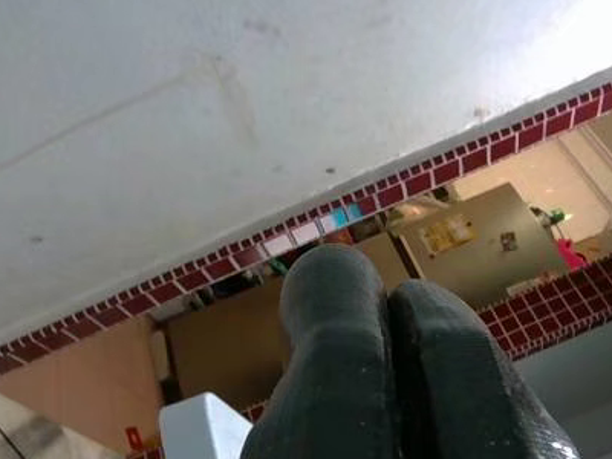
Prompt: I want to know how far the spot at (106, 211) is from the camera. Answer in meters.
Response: 0.882 m

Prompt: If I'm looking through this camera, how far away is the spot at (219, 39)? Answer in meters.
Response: 0.773 m

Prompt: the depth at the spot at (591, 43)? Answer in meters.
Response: 0.907 m

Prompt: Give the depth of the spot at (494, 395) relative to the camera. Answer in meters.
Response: 0.062 m

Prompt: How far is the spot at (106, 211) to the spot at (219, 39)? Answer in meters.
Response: 0.293 m

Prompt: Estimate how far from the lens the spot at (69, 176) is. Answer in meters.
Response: 0.836 m

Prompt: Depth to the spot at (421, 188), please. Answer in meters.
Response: 0.999 m

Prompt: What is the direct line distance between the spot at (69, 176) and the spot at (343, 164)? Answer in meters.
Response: 0.385 m

